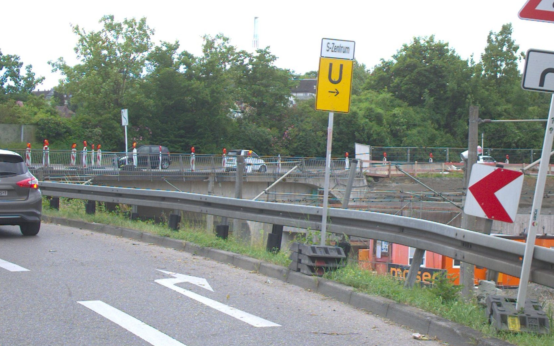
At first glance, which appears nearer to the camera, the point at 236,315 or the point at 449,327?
the point at 449,327

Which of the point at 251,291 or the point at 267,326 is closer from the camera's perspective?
the point at 267,326

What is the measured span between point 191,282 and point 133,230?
674cm

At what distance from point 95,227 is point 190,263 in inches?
254

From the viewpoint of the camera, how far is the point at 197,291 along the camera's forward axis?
12.7 meters

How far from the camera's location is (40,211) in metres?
18.9

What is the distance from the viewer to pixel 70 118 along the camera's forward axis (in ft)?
254

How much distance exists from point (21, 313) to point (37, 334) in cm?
122

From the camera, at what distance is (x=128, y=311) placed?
11.0 metres

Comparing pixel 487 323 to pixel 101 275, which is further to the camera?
pixel 101 275

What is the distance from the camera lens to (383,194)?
70400mm

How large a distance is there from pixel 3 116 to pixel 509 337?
232 feet

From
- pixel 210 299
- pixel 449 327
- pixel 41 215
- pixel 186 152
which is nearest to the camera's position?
pixel 449 327

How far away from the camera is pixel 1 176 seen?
18.7 m

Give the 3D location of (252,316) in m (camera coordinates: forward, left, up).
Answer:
(10.75, 0.23, -1.34)

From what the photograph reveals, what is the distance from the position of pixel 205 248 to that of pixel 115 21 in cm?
6499

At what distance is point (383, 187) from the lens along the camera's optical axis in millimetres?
70992

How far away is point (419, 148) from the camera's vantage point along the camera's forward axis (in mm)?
76358

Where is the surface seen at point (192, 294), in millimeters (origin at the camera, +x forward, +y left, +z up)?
(12263, 909, -1302)

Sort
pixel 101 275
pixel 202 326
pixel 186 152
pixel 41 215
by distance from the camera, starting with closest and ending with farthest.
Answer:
pixel 202 326 → pixel 101 275 → pixel 41 215 → pixel 186 152

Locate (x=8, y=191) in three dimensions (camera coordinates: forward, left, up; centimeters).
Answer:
(1857, 437, -30)

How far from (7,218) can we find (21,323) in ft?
28.1

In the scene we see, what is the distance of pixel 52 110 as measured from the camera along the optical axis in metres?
78.0
